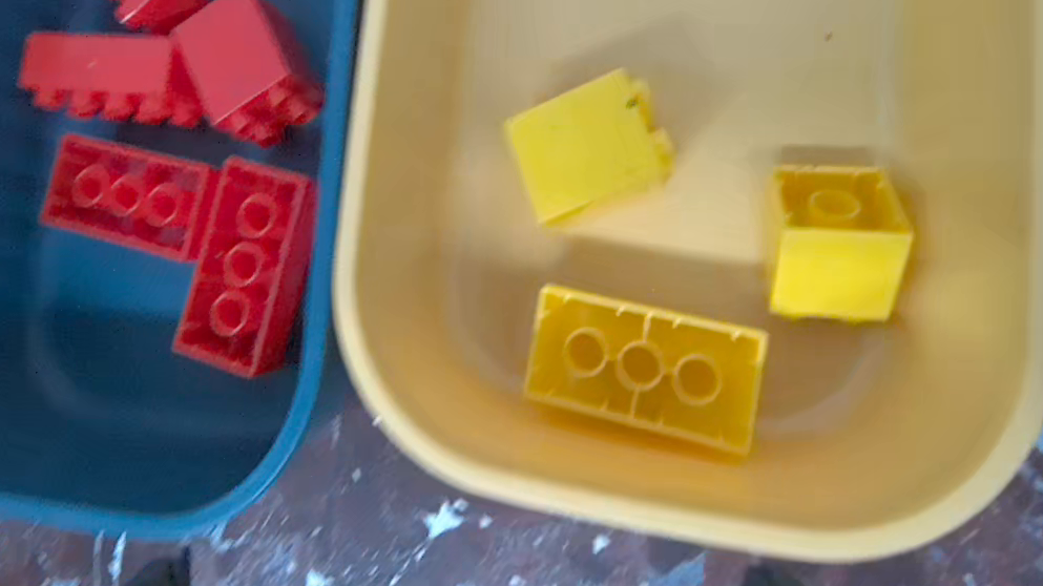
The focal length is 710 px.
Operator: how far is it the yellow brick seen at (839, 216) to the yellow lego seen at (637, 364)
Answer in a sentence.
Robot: The Euclidean distance from the yellow brick seen at (839, 216) to the yellow lego seen at (637, 364) measures 7.0 cm.
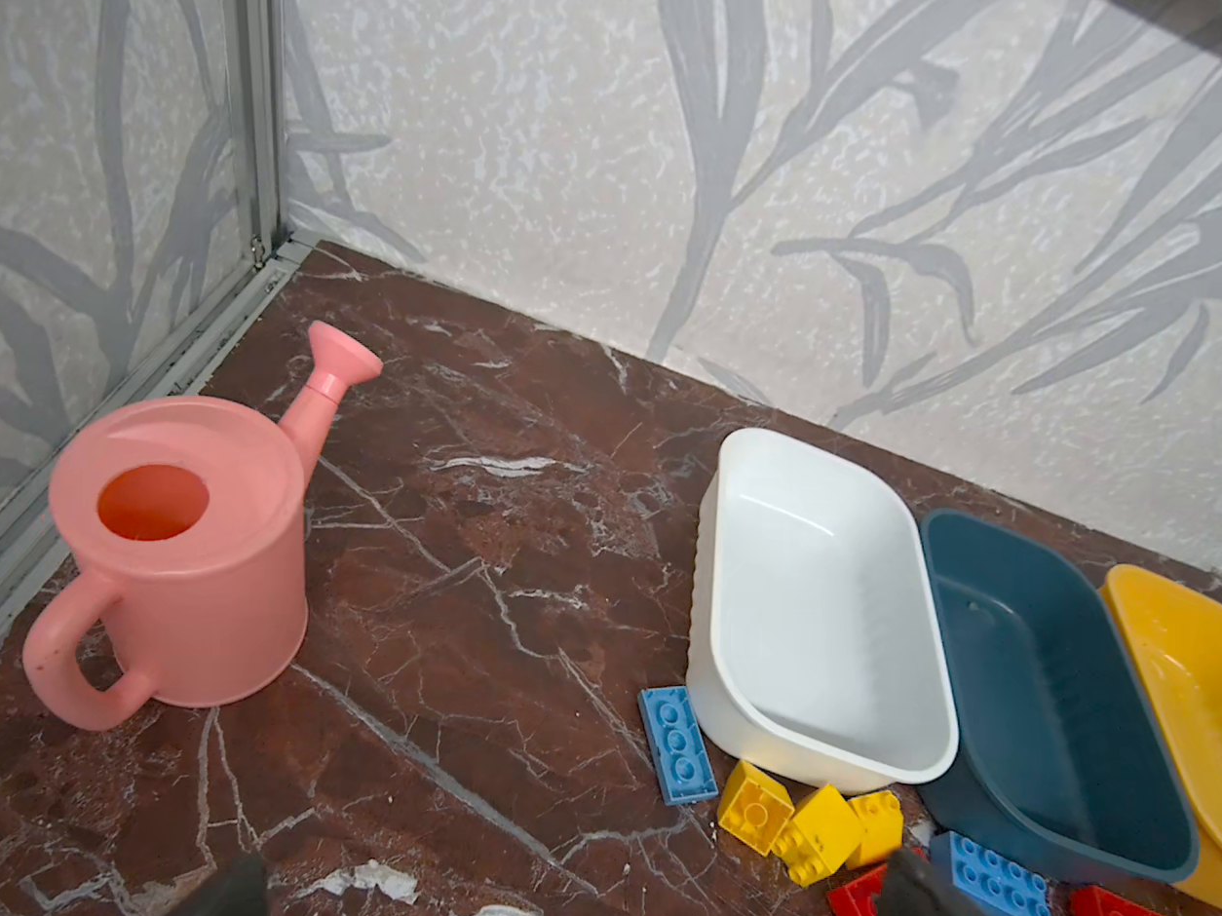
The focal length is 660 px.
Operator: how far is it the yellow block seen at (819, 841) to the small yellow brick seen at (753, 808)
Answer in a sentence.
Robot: The Euclidean distance from the yellow block seen at (819, 841) to the small yellow brick seen at (753, 808) measures 3.7 cm.
